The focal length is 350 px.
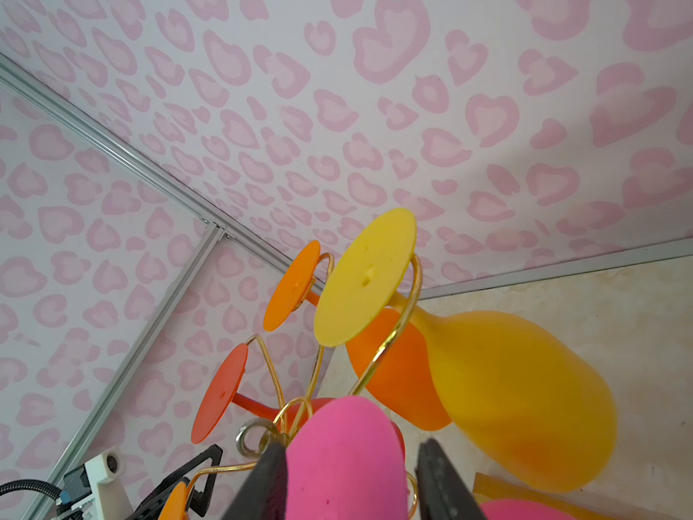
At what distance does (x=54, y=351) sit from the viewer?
65.6 centimetres

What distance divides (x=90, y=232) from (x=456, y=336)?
0.795 meters

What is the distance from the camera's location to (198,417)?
0.283 metres

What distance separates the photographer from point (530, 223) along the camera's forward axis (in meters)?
0.482

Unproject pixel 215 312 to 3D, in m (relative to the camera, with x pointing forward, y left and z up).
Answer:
(0.821, 0.310, -0.118)

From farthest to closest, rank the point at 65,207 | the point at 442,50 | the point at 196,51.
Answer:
1. the point at 65,207
2. the point at 196,51
3. the point at 442,50

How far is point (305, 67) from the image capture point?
439 mm

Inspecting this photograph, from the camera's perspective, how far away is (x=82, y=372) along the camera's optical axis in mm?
673

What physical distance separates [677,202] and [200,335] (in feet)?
2.755

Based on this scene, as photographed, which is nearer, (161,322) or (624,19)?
(624,19)

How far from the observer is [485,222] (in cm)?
51.7

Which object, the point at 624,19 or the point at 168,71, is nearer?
the point at 624,19

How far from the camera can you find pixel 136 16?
484 mm

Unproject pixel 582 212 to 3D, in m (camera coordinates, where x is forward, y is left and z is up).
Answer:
(0.436, -0.297, 0.055)

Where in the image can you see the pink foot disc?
(343, 487)

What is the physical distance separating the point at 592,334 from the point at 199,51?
0.617 meters

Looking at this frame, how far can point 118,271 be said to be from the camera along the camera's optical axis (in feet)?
2.399

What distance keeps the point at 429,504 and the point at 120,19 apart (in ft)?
2.153
